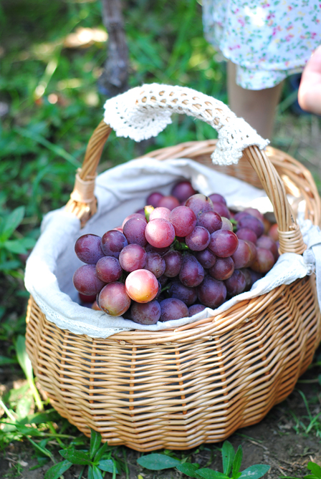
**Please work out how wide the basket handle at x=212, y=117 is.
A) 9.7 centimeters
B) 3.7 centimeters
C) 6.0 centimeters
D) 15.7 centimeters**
D

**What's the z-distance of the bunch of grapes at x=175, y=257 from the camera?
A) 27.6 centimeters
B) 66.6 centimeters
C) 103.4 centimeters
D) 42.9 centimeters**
D

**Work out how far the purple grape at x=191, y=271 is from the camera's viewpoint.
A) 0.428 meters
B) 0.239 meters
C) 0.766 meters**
A

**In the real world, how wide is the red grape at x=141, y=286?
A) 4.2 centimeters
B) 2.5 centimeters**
B

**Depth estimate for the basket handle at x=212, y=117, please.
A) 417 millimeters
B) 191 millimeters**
A

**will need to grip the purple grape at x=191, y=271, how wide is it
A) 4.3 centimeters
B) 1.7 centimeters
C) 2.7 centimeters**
C

